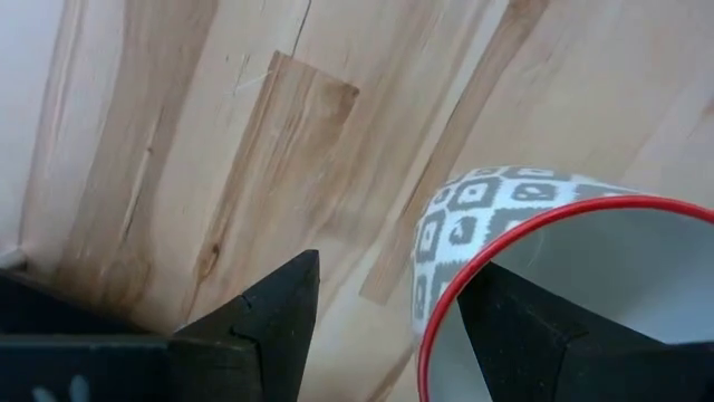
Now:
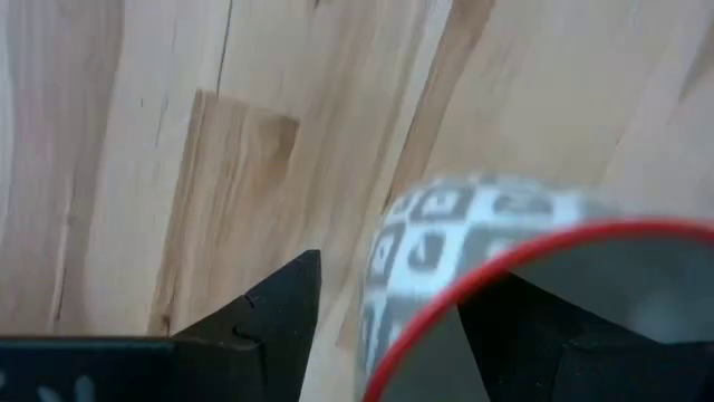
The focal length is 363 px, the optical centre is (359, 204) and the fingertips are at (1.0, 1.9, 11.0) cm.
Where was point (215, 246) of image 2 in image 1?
[269, 188]
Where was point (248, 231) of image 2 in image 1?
[298, 180]
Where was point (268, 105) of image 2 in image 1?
[334, 73]
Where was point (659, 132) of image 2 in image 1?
[682, 141]
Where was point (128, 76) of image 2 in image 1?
[220, 32]
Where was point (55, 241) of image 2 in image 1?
[136, 165]
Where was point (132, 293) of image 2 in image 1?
[192, 218]
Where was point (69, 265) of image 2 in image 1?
[144, 186]
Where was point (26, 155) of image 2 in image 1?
[124, 89]
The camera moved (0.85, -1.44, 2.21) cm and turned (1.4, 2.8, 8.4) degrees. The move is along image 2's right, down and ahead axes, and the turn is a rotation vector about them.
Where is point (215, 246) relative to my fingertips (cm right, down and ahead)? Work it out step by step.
Match in image 1: (269, 188)
Lens distortion: small
Without the rotation = (269, 188) rotated by (-1.4, -2.8, -8.4) degrees = (249, 211)
Disparity in y = 211 - 246 = -35 px
Pixels from centre = 211 - 204 = 7 px
Depth = (focal length × move down - pixels from centre × move ahead) / disparity = (363 × (-1.44) - 7 × 2.21) / (-35) = (-522.72 - 15.47) / (-35) = -538.19 / (-35) = 15.4 cm
Right of the camera = (x - centre x) × depth / focal length = (215 - 359) × 15.4 / 363 = -6.1 cm
Down from the camera = (y - centre y) × depth / focal length = (246 - 204) × 15.4 / 363 = 1.8 cm
Offset = (right, down, depth) - fingertips = (-6.1, 1.8, 15.4) - (1.0, 1.9, 11.0) = (-7.1, -0.1, 4.4) cm
Would closing now pinch that exact spot? no
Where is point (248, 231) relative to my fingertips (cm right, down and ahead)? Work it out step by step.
Match in image 1: (298, 180)
Lens distortion: small
Without the rotation = (298, 180) rotated by (-1.4, -2.8, -8.4) degrees = (277, 199)
Disparity in y = 199 - 231 = -32 px
Pixels from centre = 199 - 204 = -5 px
Depth = (focal length × move down - pixels from centre × move ahead) / disparity = (363 × (-1.44) - (-5) × 2.21) / (-32) = (-522.72 - (-11.05)) / (-32) = -511.67 / (-32) = 16.0 cm
Right of the camera = (x - centre x) × depth / focal length = (248 - 359) × 16.0 / 363 = -4.9 cm
Down from the camera = (y - centre y) × depth / focal length = (231 - 204) × 16.0 / 363 = 1.2 cm
Offset = (right, down, depth) - fingertips = (-4.9, 1.2, 16.0) - (1.0, 1.9, 11.0) = (-5.9, -0.7, 5.0) cm
Would closing now pinch that exact spot? no
